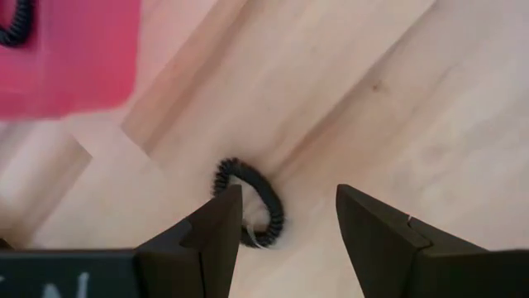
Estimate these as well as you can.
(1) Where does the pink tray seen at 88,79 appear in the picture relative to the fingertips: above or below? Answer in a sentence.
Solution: In the picture, the pink tray seen at 88,79 is above the fingertips.
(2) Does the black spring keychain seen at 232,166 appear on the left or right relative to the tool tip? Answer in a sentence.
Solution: For alignment with the black spring keychain seen at 232,166, the direction of travel is left.
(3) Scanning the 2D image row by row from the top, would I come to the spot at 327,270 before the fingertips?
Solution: No.
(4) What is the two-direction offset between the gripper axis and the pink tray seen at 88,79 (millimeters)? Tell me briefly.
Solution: Move the gripper 102 millimeters left and 44 millimeters up.
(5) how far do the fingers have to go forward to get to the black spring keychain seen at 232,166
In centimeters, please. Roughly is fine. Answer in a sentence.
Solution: Counting only the direction the gripper points, the black spring keychain seen at 232,166 is ahead of the jaw tips by 6 centimeters.
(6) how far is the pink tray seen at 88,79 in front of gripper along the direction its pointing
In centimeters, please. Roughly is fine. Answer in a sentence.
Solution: The approach depth from the fingertips to the pink tray seen at 88,79 is about 4 centimeters.
